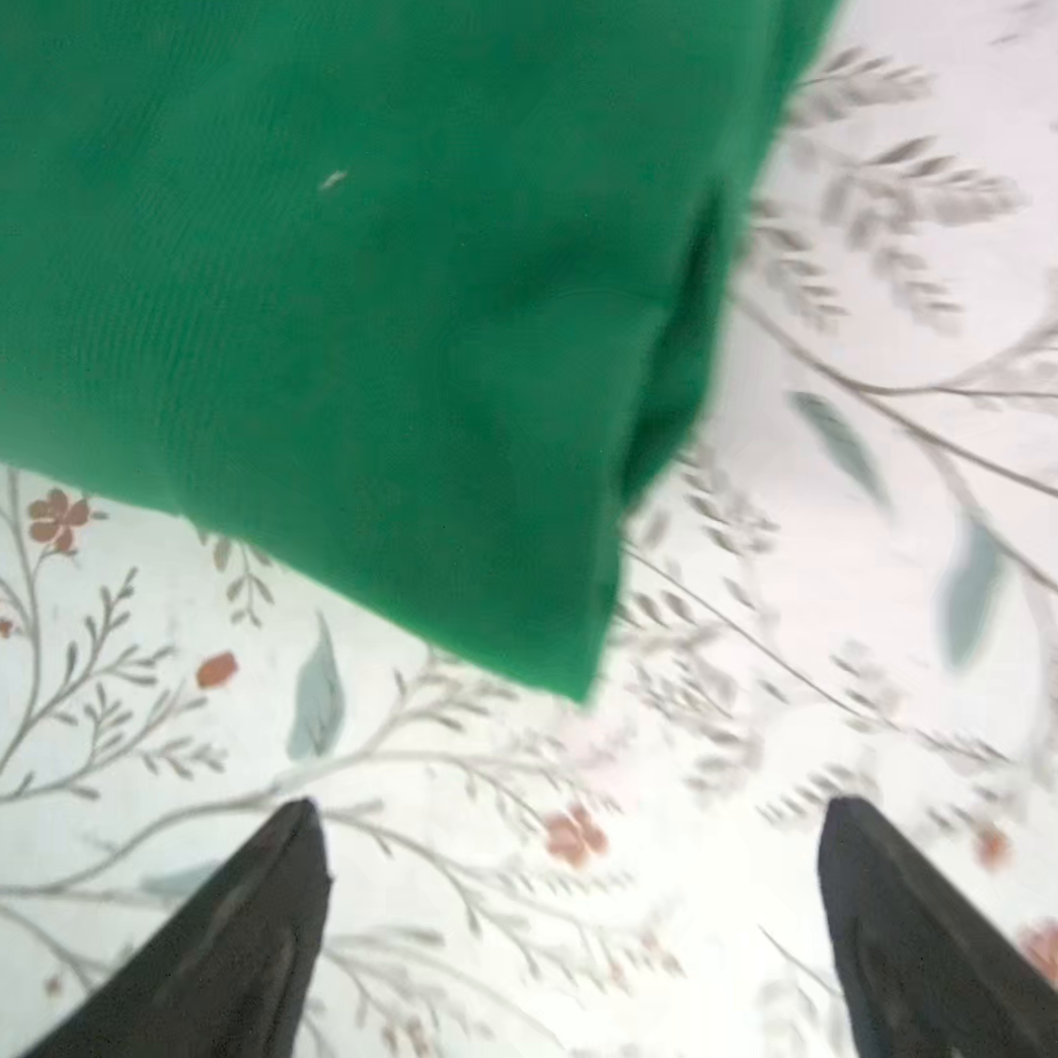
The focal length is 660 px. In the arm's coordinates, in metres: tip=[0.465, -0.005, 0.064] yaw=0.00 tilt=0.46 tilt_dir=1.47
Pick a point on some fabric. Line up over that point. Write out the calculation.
Fabric: at (319, 155)
Going straight down, the gripper lands at: (562, 684)
Error right in the image ≈ -0.043 m
Error up in the image ≈ 0.100 m
Image right, in the arm's axes = (cos(yaw), sin(yaw)) = (cos(0.00), sin(0.00)) = (1.000, 0.000)
Image up, in the arm's axes = (-sin(yaw), cos(yaw)) = (0.000, 1.000)
Move = error right × image right + error up × image up = -0.043 × (1.000, 0.000) + 0.100 × (0.000, 1.000) = (-0.043, 0.100) m
New position = tip + move = (0.465, -0.005) + (-0.043, 0.100) = (0.422, 0.095) m
Length of the move = √((-0.043)² + 0.100²) = 0.109 m
Lined up before the move (within 0.02 m)? 0.109 ≥ 0.02, so no
